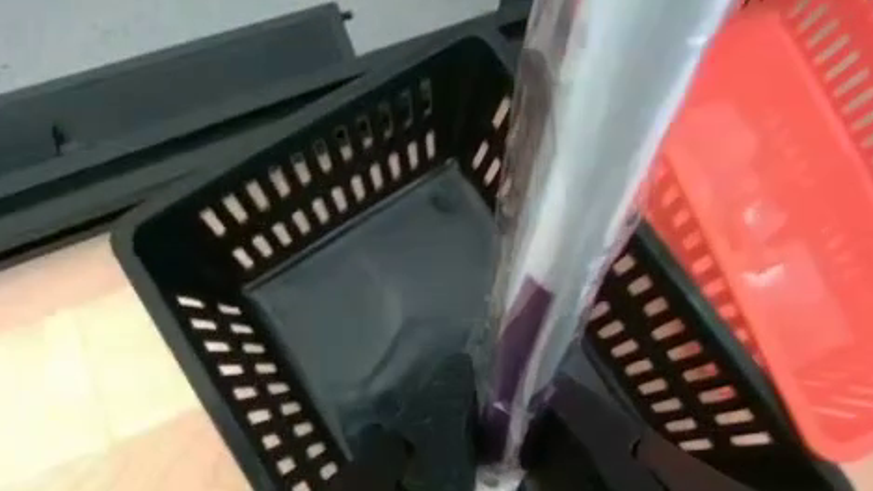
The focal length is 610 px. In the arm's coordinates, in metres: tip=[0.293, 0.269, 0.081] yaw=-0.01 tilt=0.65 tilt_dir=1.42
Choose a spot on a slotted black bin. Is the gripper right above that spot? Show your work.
Slotted black bin: at (309, 261)
Where the gripper would land: (444, 406)
Offset right in the picture ≈ -0.042 m
Offset up in the picture ≈ 0.046 m
Picture right, in the arm's axes = (cos(yaw), sin(yaw)) = (cos(-0.01), sin(-0.01)) = (1.000, -0.010)
Picture up, in the arm's axes = (-sin(yaw), cos(yaw)) = (0.010, 1.000)
Move = offset right × picture right + offset up × picture up = -0.042 × (1.000, -0.010) + 0.046 × (0.010, 1.000) = (-0.042, 0.046) m
Goal = tip + move = (0.293, 0.269) + (-0.042, 0.046) = (0.251, 0.315) m
Length of the move = √((-0.042)² + 0.046²) = 0.062 m
Lined up (within 0.02 m)? 0.062 ≥ 0.02, so no
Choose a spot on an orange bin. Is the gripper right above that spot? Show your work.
Orange bin: at (838, 196)
Where the gripper would land: (444, 406)
Offset right in the picture ≈ 0.140 m
Offset up in the picture ≈ 0.072 m
Picture right, in the arm's axes = (cos(yaw), sin(yaw)) = (cos(-0.01), sin(-0.01)) = (1.000, -0.010)
Picture up, in the arm's axes = (-sin(yaw), cos(yaw)) = (0.010, 1.000)
Move = offset right × picture right + offset up × picture up = 0.140 × (1.000, -0.010) + 0.072 × (0.010, 1.000) = (0.141, 0.071) m
Goal = tip + move = (0.293, 0.269) + (0.141, 0.071) = (0.434, 0.340) m
Length of the move = √(0.141² + 0.071²) = 0.158 m
Lined up (within 0.02 m)? 0.158 ≥ 0.02, so no
